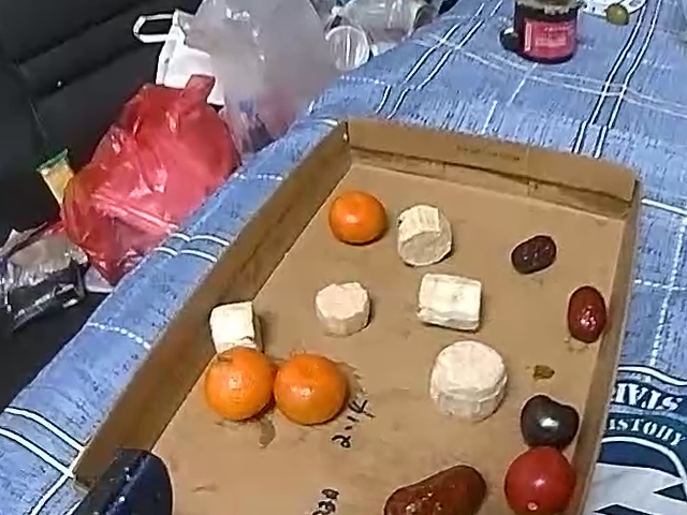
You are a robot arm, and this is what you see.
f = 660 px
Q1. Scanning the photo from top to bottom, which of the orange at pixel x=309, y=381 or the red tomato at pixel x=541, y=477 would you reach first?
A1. The orange

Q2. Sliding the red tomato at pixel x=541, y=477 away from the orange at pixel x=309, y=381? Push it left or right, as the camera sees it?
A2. Right

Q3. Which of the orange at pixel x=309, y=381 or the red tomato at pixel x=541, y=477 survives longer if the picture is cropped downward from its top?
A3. The red tomato

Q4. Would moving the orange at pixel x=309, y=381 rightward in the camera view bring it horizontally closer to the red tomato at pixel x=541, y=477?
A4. Yes

